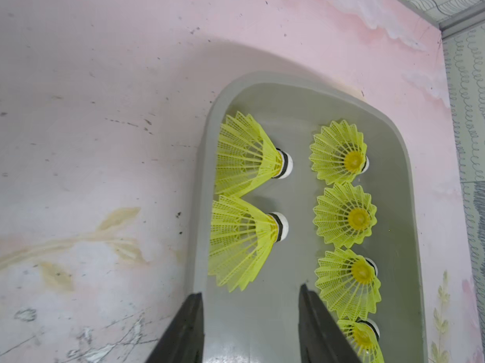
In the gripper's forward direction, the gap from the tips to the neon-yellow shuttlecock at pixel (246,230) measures 8.9 cm.
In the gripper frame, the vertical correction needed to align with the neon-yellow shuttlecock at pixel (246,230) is 4.3 cm down.
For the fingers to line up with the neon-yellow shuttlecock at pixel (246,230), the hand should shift 0.4 cm left.
